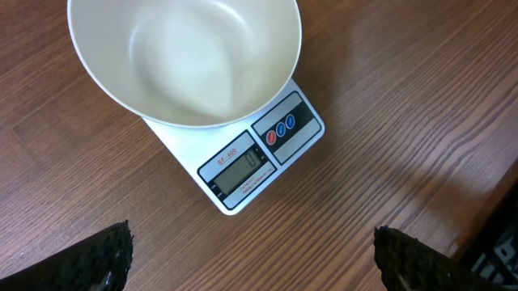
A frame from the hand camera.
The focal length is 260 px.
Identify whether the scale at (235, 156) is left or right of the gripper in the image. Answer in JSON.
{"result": "left"}
